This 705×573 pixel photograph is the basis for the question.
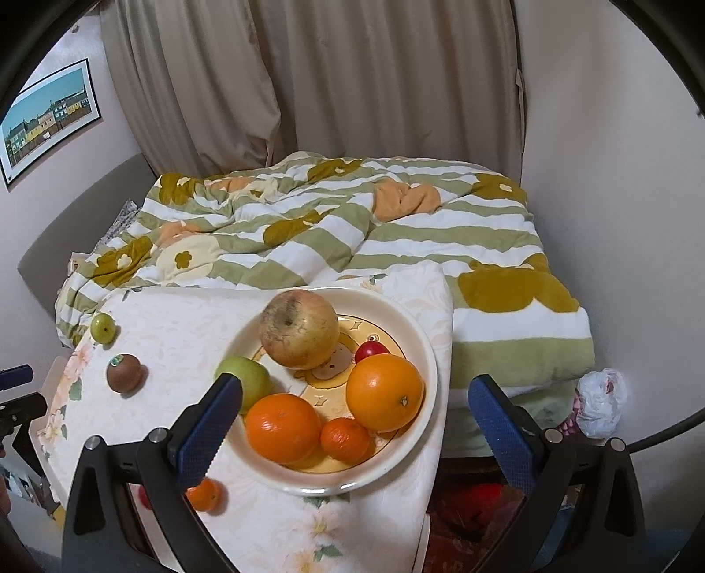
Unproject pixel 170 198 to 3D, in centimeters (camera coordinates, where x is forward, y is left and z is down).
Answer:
(94.4, 82.2, -46.3)

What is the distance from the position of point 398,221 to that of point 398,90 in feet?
2.366

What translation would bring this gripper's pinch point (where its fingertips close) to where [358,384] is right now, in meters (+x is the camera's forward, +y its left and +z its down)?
(0.051, -0.003, 0.020)

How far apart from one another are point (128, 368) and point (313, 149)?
131.1 cm

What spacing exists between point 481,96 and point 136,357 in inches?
57.07

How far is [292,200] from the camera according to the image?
89.3cm

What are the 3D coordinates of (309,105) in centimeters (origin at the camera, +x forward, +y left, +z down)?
(102.5, 20.7, -93.1)

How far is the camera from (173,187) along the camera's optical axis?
3.124ft

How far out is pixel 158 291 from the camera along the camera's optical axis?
1.320 ft

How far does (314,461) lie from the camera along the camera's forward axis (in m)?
0.188

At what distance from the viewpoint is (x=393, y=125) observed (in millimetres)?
1067

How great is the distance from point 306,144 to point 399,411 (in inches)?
54.39

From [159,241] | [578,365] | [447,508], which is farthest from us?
[159,241]

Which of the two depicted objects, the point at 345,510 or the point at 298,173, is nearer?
the point at 345,510

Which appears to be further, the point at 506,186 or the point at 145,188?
the point at 145,188

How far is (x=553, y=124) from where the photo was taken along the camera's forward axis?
565mm

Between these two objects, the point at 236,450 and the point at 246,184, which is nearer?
the point at 236,450

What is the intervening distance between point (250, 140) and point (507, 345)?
1.401 m

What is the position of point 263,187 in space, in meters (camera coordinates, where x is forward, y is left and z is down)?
(0.999, 0.369, -0.465)

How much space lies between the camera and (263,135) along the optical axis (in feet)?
3.465

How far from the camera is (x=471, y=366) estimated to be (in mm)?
375

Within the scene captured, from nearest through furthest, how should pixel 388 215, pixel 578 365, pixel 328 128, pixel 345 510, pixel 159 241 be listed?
pixel 345 510
pixel 578 365
pixel 388 215
pixel 159 241
pixel 328 128

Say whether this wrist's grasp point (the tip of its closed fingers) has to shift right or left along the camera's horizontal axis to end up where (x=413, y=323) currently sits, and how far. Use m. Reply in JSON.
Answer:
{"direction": "right", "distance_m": 0.052}

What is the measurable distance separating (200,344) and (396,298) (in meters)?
0.247

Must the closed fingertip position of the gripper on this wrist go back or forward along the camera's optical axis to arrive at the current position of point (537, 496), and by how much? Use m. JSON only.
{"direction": "back", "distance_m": 0.089}

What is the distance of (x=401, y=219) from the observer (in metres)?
0.743

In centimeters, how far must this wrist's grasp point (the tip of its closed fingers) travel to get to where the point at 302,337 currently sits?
9.1
